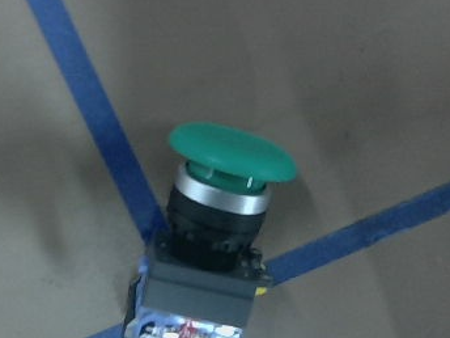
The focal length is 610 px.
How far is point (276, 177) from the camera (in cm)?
17.3
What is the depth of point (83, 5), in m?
0.190
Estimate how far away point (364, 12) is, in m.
0.194
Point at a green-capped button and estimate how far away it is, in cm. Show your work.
Position in the image: (232, 160)
Endpoints: (171, 144), (295, 175)
Apparent size = sqrt((295 - 171)^2 + (175 - 144)^2) = 128 px
True size ≈ 3.7 cm
Distance = focal length * true size / apparent size = 610 * 3.7 / 128 = 17.6 cm
